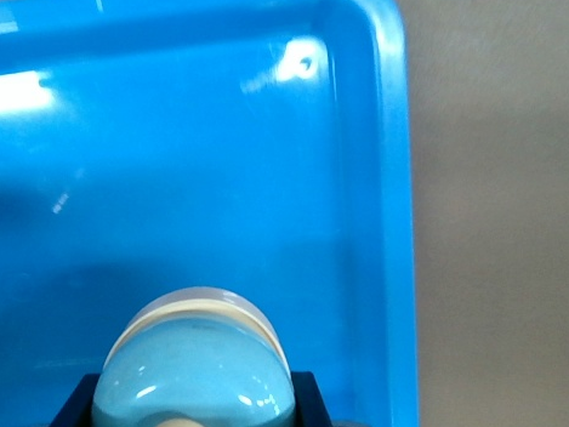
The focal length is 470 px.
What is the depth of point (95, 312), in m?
0.250
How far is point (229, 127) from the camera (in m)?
0.227
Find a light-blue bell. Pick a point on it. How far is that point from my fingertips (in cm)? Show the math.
Where the fingertips would meet: at (197, 392), depth ≈ 16.4 cm
Light-blue bell: at (195, 396), depth ≈ 11.6 cm
Forward = object depth - fingertip depth = 11.6 - 16.4 = -4.8 cm
Right of the fingertips ≈ 0.3 cm
Down from the fingertips ≈ -1.6 cm
Straight-line distance = √(forward² + right² + down²) = √((-4.8)² + 0.3² + (-1.6)²) = 5.1 cm
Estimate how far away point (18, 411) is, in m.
0.265
